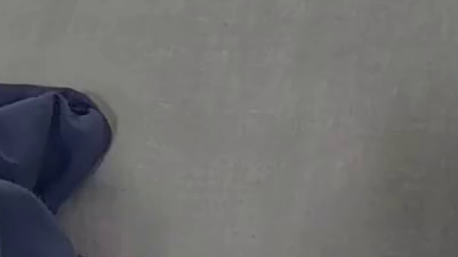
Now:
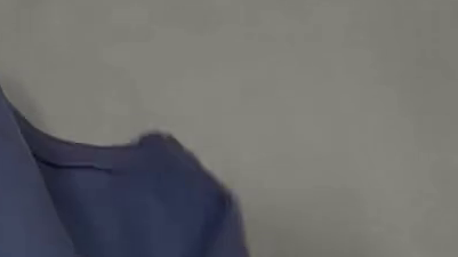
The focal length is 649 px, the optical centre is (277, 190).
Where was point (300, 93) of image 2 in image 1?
out of view
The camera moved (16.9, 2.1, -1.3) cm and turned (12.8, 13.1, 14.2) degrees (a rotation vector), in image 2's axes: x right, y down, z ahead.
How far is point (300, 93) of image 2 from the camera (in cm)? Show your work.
In image 1: out of view, so can't triangulate
Depth ≈ 28.3 cm
